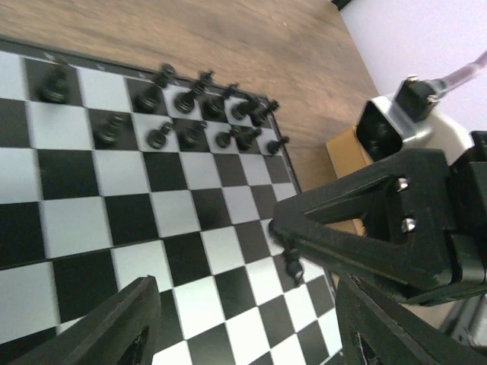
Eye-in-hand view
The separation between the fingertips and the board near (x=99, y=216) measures 0.121 metres.
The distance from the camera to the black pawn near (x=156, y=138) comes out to 0.214 metres.
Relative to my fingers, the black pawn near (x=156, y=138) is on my left.
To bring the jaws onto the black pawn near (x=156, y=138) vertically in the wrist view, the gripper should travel 0.012 metres up.
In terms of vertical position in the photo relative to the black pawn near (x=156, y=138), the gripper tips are further down.
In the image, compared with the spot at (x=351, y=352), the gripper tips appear higher.
